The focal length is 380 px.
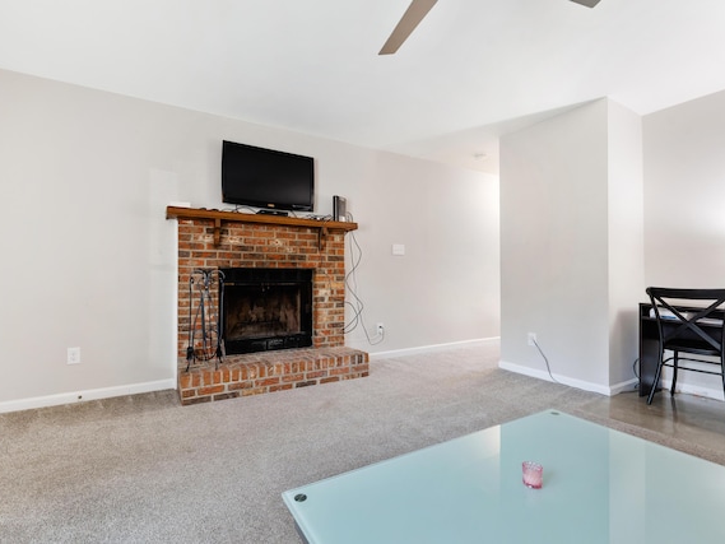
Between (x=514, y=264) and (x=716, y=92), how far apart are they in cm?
191

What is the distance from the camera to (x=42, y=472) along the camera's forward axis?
5.50 feet

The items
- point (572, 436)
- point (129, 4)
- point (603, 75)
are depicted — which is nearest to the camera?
point (572, 436)

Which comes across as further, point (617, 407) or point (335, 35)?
point (617, 407)

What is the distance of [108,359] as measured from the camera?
108 inches

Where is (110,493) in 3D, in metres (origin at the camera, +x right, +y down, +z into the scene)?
(-1.04, 0.91, 1.52)

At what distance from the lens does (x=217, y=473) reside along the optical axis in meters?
1.69

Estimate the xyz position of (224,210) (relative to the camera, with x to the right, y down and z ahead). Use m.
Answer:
(-1.15, -0.51, 3.11)

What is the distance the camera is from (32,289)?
2.49 meters

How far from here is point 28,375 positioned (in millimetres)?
2477

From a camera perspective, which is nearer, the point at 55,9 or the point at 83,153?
the point at 55,9

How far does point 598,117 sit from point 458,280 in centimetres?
220

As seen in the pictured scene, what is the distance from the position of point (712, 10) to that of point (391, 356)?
11.1 feet

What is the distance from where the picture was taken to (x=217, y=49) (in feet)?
7.46

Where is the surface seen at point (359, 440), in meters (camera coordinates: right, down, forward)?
(-0.02, 0.91, 2.05)

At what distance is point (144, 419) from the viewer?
230cm

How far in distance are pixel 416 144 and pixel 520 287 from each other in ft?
5.79

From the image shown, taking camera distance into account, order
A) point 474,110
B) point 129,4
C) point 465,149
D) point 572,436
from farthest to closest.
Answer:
point 465,149
point 474,110
point 129,4
point 572,436

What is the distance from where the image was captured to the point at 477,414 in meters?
2.48

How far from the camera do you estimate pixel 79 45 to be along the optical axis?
220cm

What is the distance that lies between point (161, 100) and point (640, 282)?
4.20 m

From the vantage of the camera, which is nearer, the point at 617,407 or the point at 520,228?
the point at 617,407

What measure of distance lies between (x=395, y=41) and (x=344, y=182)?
214 centimetres
